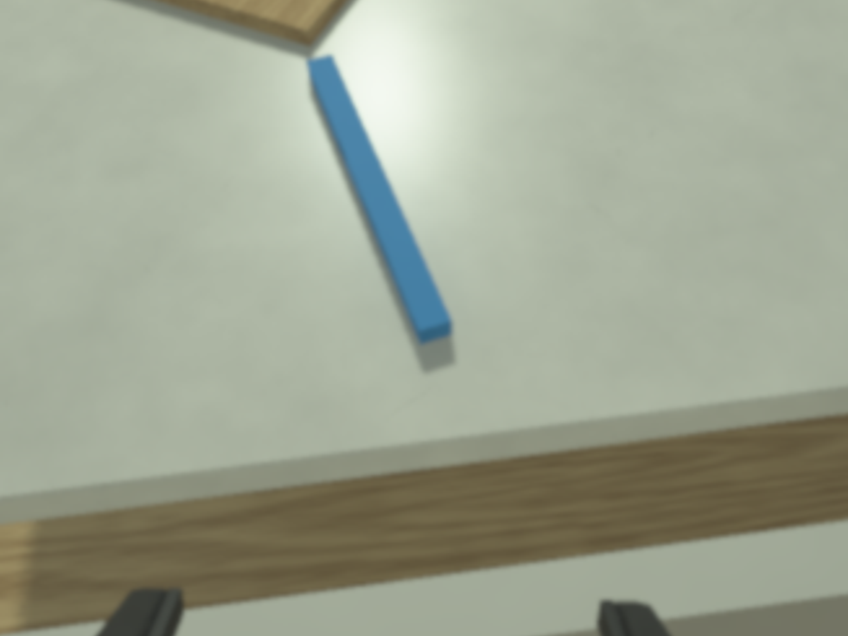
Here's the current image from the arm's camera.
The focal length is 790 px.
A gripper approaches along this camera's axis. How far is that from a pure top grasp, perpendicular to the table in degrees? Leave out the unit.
33
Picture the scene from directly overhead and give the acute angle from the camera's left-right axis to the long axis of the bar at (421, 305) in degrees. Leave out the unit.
70
